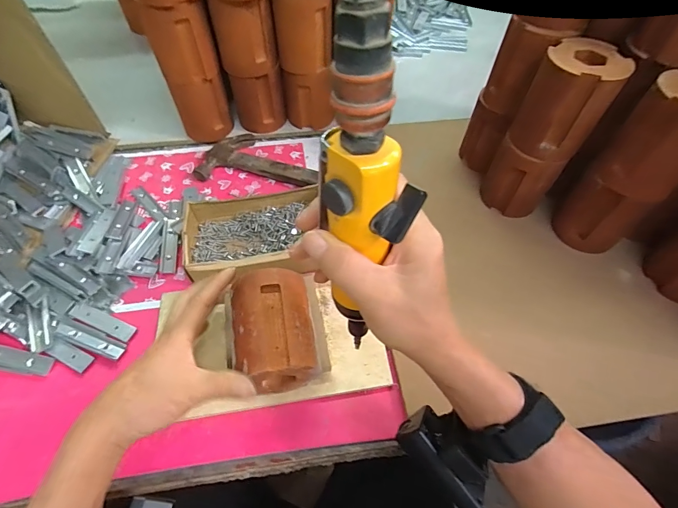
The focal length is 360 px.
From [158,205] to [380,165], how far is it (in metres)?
0.439

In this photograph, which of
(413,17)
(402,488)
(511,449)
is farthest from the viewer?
(413,17)

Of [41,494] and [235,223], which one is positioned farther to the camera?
[235,223]

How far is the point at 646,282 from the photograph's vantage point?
0.430m

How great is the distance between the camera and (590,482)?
0.754 ft

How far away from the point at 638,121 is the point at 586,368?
276mm

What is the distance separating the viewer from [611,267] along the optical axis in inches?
17.24

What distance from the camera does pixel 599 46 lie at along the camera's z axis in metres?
0.361

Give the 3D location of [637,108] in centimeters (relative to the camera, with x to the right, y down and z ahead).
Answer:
(28.9, -14.1, 34.8)

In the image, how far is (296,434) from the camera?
13.70 inches

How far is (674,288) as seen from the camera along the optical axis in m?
0.408

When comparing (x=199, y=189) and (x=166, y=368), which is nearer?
(x=166, y=368)

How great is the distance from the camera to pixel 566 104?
359 millimetres

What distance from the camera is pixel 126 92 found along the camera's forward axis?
64.7 cm

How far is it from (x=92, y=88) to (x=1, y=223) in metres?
0.297

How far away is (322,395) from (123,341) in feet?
0.741

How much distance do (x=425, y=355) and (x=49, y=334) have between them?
0.401 m

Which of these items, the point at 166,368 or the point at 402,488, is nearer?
the point at 166,368

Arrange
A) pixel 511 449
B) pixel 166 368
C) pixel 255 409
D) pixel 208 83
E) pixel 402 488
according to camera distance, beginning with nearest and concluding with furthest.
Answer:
pixel 511 449 < pixel 166 368 < pixel 255 409 < pixel 402 488 < pixel 208 83

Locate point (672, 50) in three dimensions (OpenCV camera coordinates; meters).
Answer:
(0.310, -0.190, 0.334)

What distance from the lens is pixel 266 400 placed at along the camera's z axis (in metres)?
0.363

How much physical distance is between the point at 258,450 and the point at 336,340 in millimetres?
130

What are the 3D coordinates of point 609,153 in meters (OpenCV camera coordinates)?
(0.292, -0.109, 0.388)
